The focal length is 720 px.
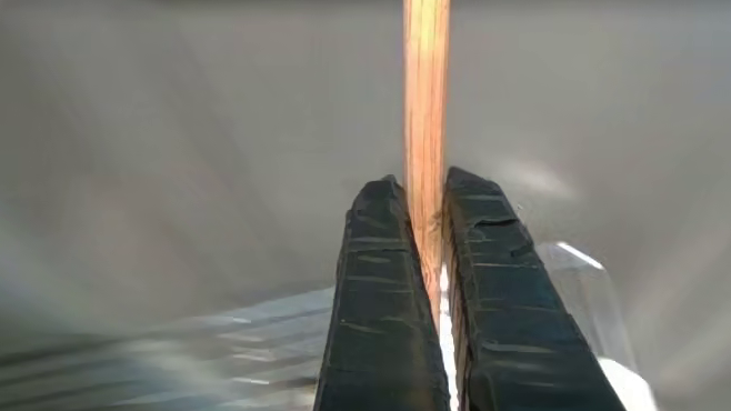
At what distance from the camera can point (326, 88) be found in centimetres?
31.9

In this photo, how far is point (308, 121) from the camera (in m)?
0.344

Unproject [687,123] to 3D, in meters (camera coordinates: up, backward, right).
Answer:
(0.037, -0.331, 0.147)

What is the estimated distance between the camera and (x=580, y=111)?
0.327 meters

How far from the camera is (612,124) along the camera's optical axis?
1.105 ft

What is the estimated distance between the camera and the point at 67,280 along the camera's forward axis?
38.4 cm

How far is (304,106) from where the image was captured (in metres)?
0.331

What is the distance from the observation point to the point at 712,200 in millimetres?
382

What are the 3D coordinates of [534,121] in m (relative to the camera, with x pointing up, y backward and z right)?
(0.039, -0.336, 0.078)

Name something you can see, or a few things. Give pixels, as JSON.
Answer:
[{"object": "thin wooden chopstick", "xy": [427, 20]}]

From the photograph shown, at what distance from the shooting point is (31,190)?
0.338 m
